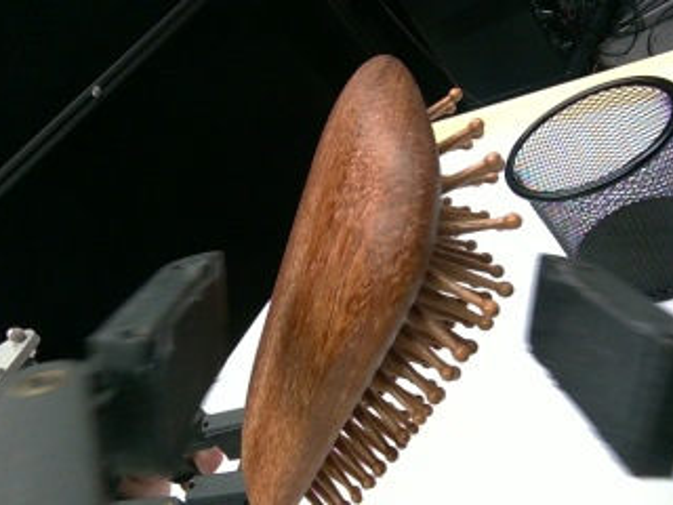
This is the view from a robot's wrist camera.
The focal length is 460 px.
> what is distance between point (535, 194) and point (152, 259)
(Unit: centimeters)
approx 113.5 cm
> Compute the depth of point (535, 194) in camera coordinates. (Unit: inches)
About 9.5 in from the camera.
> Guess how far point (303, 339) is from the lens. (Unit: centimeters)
Around 10.4 cm.
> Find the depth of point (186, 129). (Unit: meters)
1.247 m.
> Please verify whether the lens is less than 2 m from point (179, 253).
yes
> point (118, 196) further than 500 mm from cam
yes
